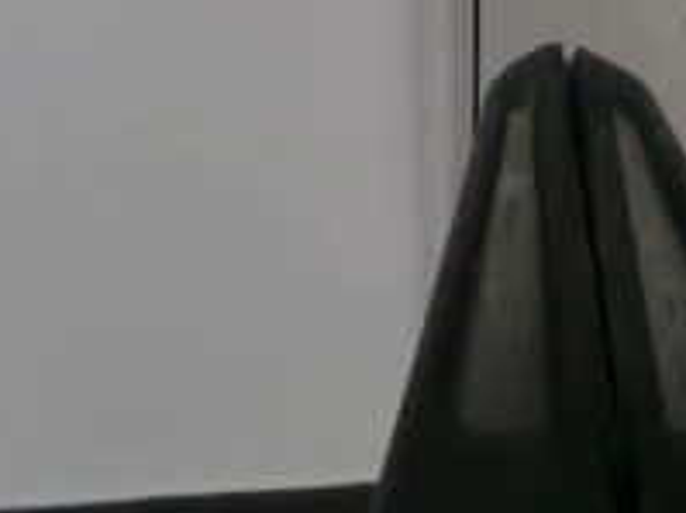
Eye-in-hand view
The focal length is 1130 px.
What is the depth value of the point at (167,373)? I'd estimate 0.808 m.
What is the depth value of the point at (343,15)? I'd estimate 0.630 m.
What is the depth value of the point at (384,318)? I'd estimate 0.781 m.
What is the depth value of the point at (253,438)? I'd estimate 0.854 m.
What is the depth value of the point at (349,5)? I'd estimate 0.626 m.
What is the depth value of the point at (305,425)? I'd estimate 0.848 m.
